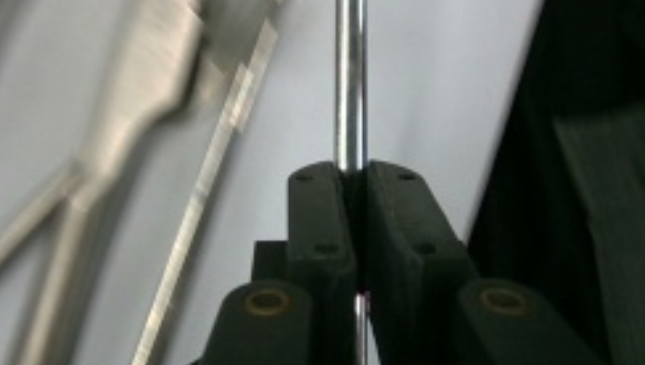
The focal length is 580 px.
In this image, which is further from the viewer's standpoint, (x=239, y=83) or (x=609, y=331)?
(x=609, y=331)

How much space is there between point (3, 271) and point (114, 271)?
0.102 feet

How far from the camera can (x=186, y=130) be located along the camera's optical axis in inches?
6.59

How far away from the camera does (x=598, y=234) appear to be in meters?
0.22

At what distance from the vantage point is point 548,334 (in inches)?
2.51

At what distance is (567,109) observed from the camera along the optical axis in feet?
0.78

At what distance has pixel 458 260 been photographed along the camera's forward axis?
2.97 inches

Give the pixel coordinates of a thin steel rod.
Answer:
[350, 11]

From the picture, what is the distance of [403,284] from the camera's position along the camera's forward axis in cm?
7.7

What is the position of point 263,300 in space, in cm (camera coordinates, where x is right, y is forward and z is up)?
(-0.7, 7.2, -1.5)

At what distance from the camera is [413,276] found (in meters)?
0.07

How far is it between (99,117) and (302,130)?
0.06 m

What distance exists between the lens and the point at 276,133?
0.556 ft

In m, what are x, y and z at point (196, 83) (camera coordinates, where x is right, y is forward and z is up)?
(-0.037, 0.169, 0.030)

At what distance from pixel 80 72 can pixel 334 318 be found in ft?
0.42

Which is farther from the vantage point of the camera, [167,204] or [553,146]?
[553,146]

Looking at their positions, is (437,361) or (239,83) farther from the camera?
(239,83)

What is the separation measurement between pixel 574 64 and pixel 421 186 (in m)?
0.18
